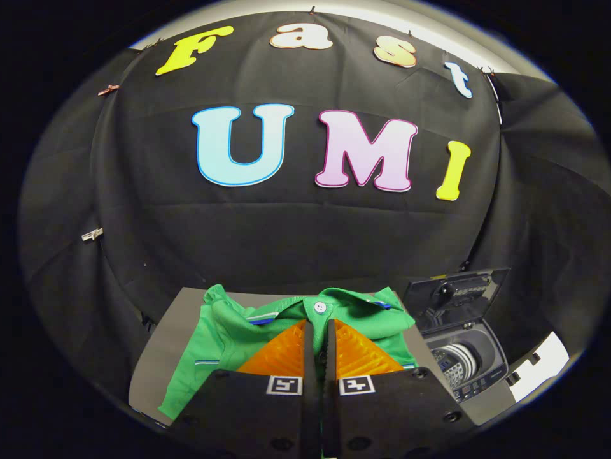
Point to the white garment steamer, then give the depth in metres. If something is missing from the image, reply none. none
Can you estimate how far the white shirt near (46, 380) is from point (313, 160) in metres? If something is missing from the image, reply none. none
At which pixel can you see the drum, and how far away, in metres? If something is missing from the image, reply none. (459, 362), 0.394 m
